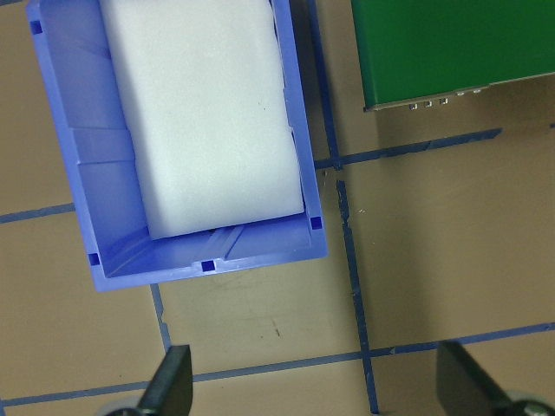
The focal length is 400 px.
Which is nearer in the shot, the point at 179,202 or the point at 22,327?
the point at 179,202

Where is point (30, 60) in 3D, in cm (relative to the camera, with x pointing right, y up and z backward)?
(-28.2, 16.8, -45.1)

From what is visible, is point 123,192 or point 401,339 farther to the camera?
point 401,339

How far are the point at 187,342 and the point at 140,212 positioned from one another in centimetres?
18.0

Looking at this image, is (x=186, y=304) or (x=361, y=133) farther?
(x=186, y=304)

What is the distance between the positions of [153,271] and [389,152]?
0.915 feet

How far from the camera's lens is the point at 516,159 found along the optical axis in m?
0.442

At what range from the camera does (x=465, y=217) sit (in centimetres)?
45.6

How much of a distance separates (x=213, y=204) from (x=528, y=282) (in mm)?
373

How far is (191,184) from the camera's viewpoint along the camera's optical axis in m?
0.437

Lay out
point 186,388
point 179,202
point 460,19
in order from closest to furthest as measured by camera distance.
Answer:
1. point 186,388
2. point 460,19
3. point 179,202

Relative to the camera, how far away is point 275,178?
0.433m

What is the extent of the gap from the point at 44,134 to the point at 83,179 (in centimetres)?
17.3

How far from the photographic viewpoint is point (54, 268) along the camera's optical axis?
0.491 m

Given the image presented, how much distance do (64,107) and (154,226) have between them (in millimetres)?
157

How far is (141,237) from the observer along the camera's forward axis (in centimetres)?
42.4

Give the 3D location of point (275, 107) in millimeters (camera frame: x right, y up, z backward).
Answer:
(-6, 106, -423)

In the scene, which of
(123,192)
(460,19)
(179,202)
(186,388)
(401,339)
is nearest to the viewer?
(186,388)

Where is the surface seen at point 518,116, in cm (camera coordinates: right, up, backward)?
(25.8, 10.0, -43.5)

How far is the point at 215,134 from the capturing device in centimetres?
42.9

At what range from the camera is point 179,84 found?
423mm

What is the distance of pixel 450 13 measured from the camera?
0.362m

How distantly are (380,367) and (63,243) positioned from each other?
41.3 centimetres
